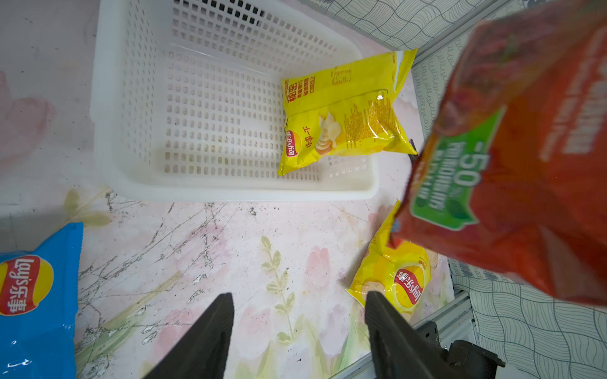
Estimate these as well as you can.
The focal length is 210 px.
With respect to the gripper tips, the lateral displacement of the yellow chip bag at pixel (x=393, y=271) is 172mm to the right.
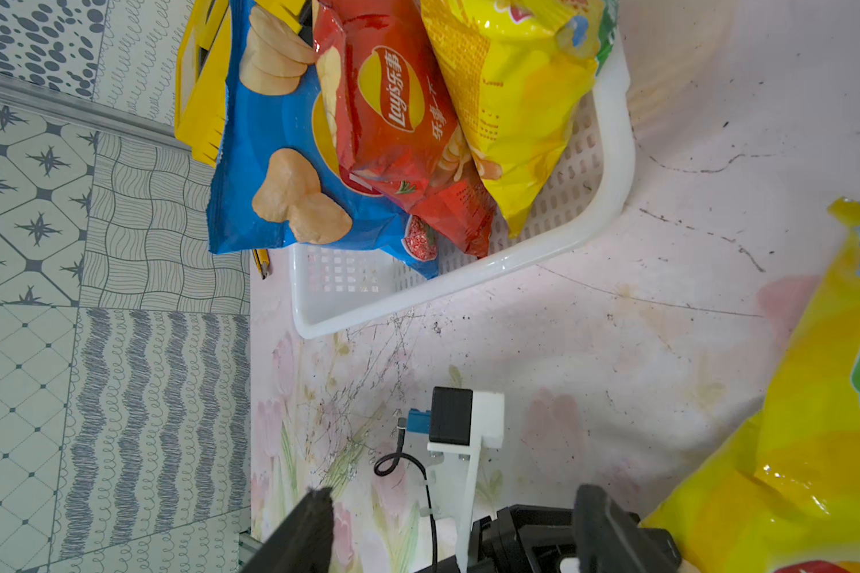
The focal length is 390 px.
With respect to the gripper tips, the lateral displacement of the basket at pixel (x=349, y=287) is 115mm to the left.
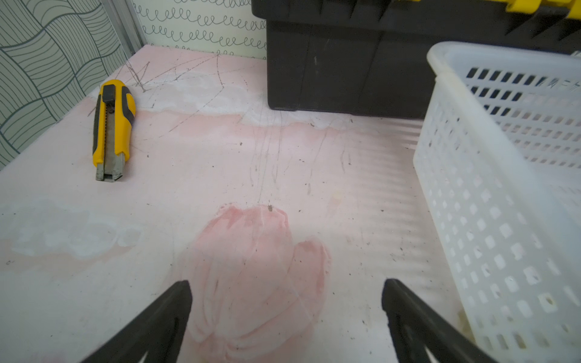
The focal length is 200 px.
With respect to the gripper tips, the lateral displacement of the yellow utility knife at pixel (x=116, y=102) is 198mm to the left.
